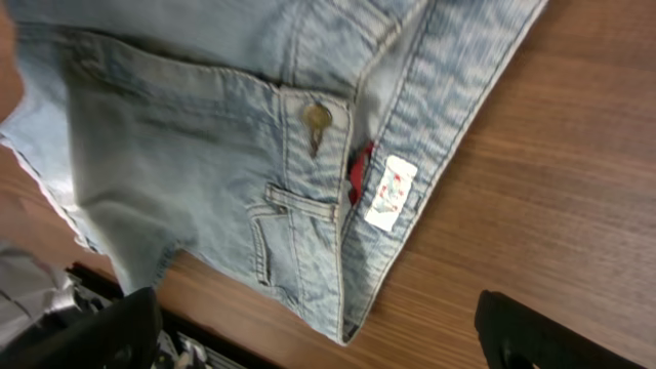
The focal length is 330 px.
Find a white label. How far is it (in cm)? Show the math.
Position in the image: (390, 192)
Edge pixels: (376, 188), (406, 199)
Span in pixels = sqrt((406 - 376)^2 + (199 - 188)^2) = 32 px
Physical span ≈ 1.9 cm
Depth = focal length * physical span / span in pixels = 330 * 1.9 / 32 = 19.6 cm
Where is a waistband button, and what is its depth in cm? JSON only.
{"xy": [316, 118], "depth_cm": 18.9}
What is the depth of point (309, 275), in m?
0.249
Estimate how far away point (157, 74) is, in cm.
22.0
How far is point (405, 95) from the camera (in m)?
0.172
